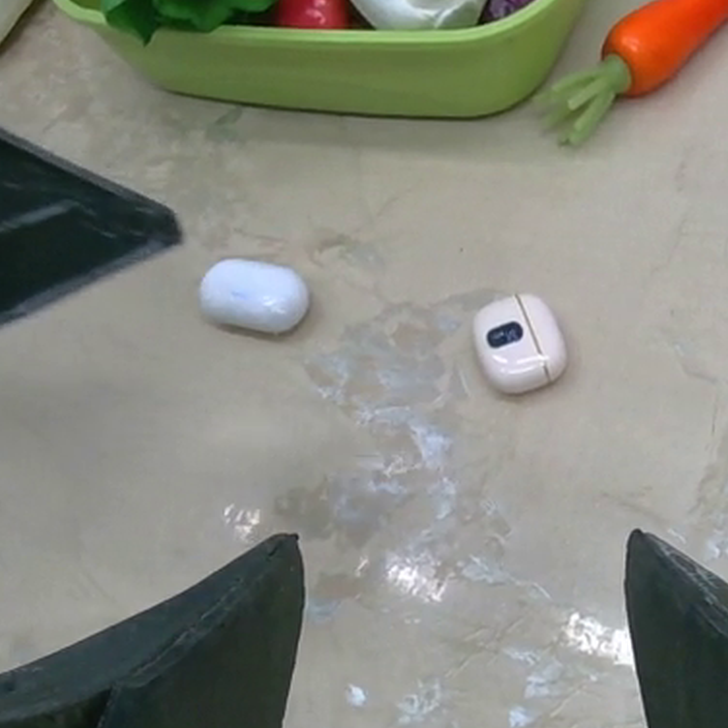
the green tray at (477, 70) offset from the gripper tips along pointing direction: 0.36 m
